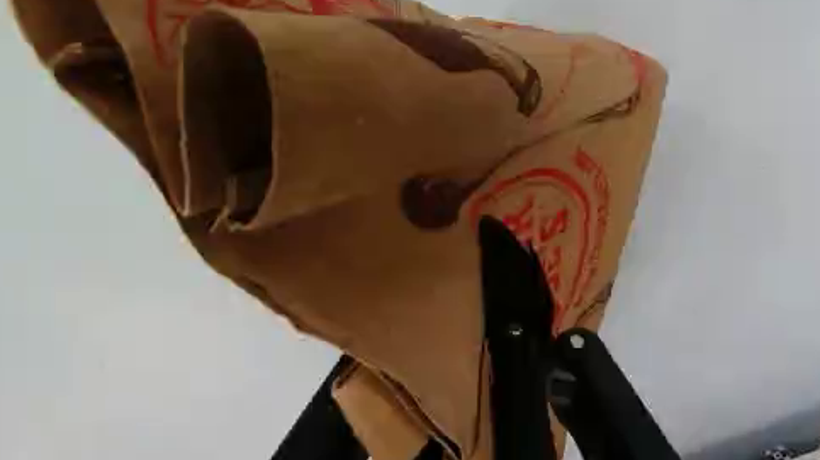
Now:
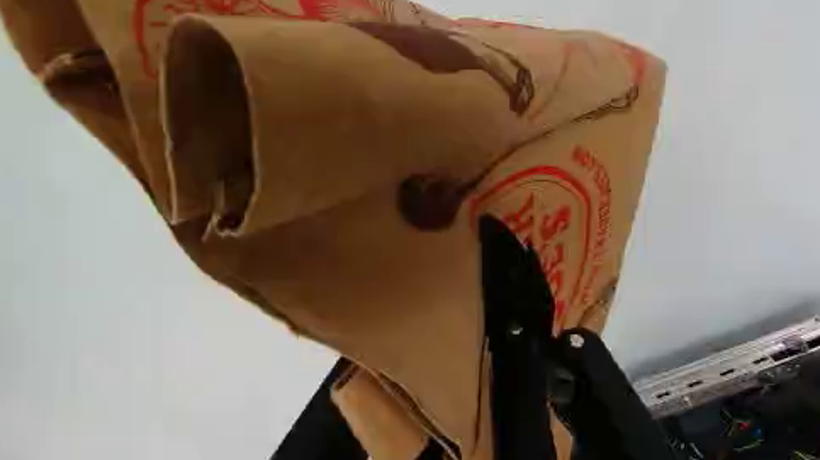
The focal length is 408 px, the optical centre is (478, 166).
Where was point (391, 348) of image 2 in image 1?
on the gripper
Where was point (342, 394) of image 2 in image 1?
on the gripper
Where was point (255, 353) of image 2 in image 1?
[175, 441]
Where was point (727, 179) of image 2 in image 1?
[805, 210]
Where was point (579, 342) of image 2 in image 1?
on the gripper
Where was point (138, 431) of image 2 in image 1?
out of view
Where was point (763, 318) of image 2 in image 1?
out of view
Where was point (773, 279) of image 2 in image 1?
out of view
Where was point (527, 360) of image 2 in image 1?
on the gripper
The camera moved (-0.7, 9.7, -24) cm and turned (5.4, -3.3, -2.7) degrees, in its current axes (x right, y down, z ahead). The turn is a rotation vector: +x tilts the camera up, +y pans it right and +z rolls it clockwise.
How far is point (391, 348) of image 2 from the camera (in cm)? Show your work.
In image 1: it moves with the camera, so can't triangulate
Depth by eye ≈ 10.7 cm
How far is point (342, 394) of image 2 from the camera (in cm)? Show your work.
In image 1: it moves with the camera, so can't triangulate
Depth by eye ≈ 10.6 cm
